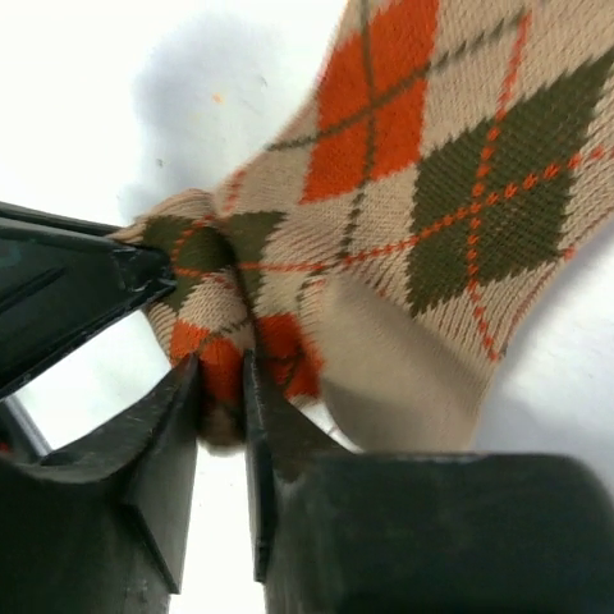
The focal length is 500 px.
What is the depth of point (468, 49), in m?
0.101
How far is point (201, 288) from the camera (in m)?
0.148
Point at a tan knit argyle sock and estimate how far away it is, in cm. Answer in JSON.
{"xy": [379, 250], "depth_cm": 12.5}
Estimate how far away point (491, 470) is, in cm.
3.3
